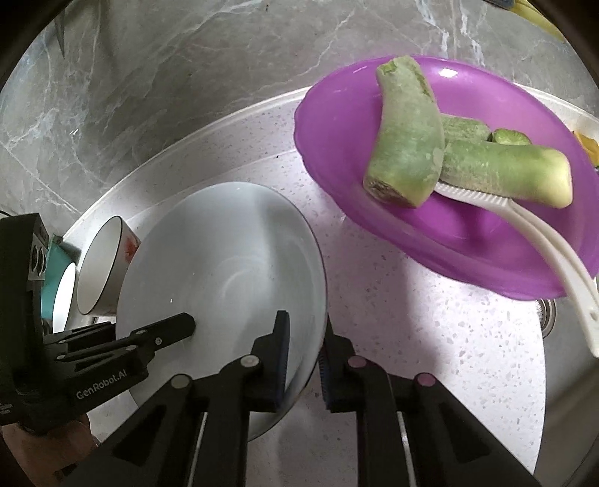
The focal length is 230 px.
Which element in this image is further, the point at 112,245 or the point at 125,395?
the point at 112,245

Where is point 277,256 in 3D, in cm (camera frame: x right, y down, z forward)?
(-1.6, -0.2, 16.4)

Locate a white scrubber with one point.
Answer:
(543, 240)

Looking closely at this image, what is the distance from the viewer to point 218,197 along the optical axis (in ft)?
0.528

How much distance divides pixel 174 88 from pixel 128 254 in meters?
0.172

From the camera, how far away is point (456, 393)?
0.320 feet

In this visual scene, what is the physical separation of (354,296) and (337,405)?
8.6 cm

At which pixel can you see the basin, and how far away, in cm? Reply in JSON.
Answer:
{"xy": [468, 240], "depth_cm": 13.1}

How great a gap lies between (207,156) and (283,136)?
91mm

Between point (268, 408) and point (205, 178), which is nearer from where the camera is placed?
point (268, 408)

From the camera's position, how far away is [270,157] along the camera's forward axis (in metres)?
0.235

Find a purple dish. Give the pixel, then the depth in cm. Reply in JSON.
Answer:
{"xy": [446, 218], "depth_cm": 14.2}

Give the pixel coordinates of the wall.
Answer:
(150, 75)

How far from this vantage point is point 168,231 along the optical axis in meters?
0.176

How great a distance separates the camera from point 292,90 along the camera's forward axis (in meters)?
0.178

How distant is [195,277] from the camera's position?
190 mm

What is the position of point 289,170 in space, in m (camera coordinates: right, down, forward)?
(-0.010, -0.089, 0.216)

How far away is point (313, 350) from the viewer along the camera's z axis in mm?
89

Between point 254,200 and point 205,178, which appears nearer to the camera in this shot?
point 254,200

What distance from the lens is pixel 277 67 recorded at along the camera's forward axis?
0.155 meters

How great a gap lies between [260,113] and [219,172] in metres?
0.092
